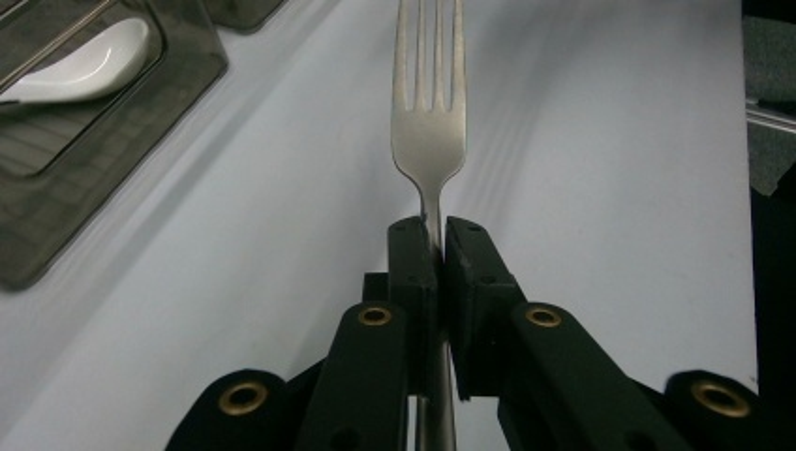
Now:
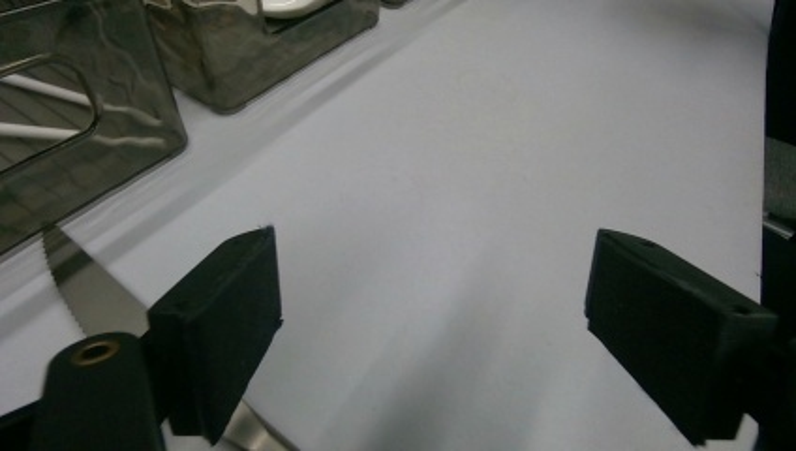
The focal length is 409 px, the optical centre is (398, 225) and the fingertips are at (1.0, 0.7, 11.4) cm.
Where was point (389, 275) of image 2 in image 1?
out of view
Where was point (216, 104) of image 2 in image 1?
[7, 279]
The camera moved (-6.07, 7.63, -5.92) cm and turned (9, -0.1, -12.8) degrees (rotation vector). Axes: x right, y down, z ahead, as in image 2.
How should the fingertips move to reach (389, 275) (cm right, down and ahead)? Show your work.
Match in image 1: out of view, so can't triangulate
Depth by eye: about 17.1 cm
Right of the camera = (x - centre x) * depth / focal length = (389 - 398) * 17.1 / 409 = -0.4 cm
Down from the camera = (y - centre y) * depth / focal length = (275 - 225) * 17.1 / 409 = 2.1 cm
From the fingertips = (right, down, depth) - fingertips = (-0.4, 2.1, 17.1) - (1.0, 0.7, 11.4) = (-1.4, 1.4, 5.7) cm
Would the fingertips close on that exact spot? no
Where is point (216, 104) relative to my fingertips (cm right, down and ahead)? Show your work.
Match in image 1: (7, 279)
Lens distortion: small
Corrected for the turn = (7, 279) rotated by (-9, 0.1, 12.8) degrees = (-7, 255)
Disparity in x = -7 - 216 = -223 px
Pixels from centre = -7 - 398 = -405 px
Depth = (focal length * move right - pixels from centre * move ahead) / disparity = (409 * (-6.07) - (-405) * (-5.92)) / (-223) = (-2482.63 - 2397.6) / (-223) = -4880.23 / (-223) = 21.9 cm
Right of the camera = (x - centre x) * depth / focal length = (216 - 398) * 21.9 / 409 = -9.7 cm
Down from the camera = (y - centre y) * depth / focal length = (104 - 225) * 21.9 / 409 = -6.5 cm
From the fingertips = (right, down, depth) - fingertips = (-9.7, -6.5, 21.9) - (1.0, 0.7, 11.4) = (-10.7, -7.2, 10.5) cm
Would the fingertips close on that exact spot? no
